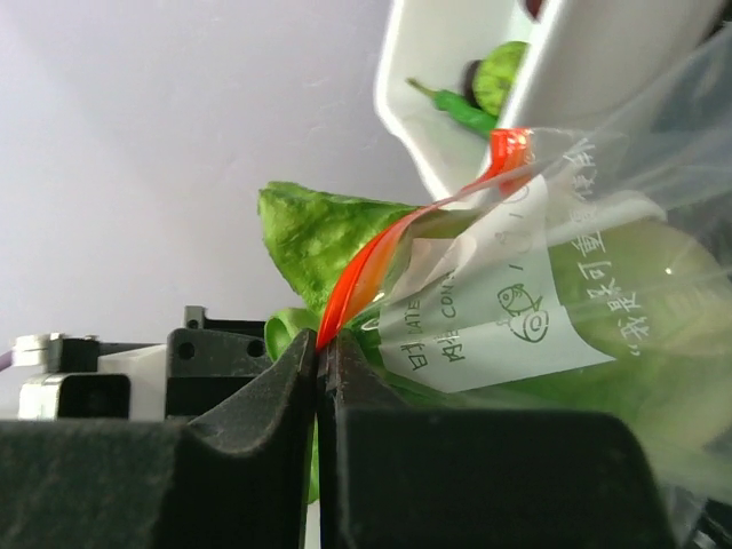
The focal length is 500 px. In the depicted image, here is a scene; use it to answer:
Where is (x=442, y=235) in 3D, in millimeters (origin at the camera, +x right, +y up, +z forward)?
(26, 13, 171)

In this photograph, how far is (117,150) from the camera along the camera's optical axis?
2.052 feet

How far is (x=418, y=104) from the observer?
58.1 cm

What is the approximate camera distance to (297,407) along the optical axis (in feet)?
0.314

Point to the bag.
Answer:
(663, 172)

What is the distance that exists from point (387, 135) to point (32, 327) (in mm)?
576

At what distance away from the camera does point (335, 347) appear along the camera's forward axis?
0.124 m

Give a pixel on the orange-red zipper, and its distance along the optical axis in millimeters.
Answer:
[355,278], 142 millimeters

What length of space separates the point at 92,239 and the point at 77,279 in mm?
65

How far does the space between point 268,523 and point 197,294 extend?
70.9 cm

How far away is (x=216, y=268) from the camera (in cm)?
72.4

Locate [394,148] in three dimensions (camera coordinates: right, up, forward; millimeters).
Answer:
(40, 183, 723)

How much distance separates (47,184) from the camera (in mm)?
618

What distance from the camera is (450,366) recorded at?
161mm

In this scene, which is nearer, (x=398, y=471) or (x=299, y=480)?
(x=398, y=471)

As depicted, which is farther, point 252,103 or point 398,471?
point 252,103

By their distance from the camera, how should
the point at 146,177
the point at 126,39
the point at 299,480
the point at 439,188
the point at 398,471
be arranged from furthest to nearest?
the point at 146,177, the point at 126,39, the point at 439,188, the point at 299,480, the point at 398,471

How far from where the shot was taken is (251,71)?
632 mm

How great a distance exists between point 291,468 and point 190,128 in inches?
25.03
